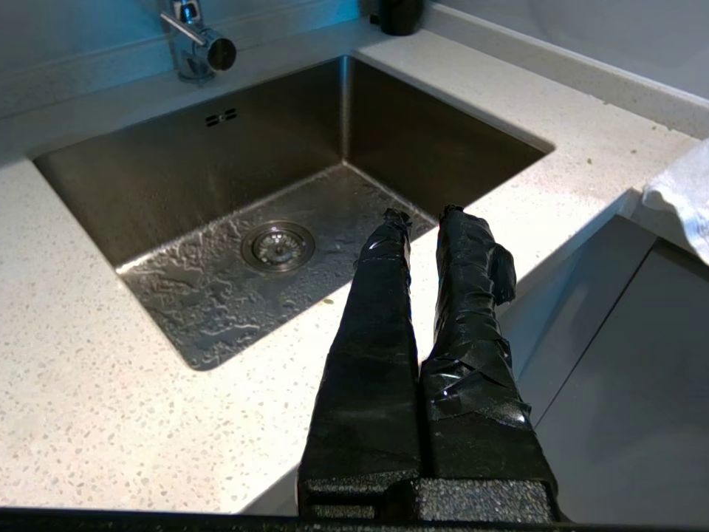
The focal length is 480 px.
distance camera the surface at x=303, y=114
79.6 centimeters
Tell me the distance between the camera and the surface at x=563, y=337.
74.6 centimeters
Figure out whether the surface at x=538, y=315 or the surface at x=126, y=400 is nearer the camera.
the surface at x=126, y=400
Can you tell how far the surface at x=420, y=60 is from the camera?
76.2 centimeters
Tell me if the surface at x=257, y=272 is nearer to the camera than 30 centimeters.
no
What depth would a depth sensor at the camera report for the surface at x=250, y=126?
74.2 centimeters
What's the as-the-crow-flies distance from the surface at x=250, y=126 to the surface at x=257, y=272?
22.5 centimeters
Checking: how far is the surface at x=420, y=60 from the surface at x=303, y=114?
20.7 centimeters
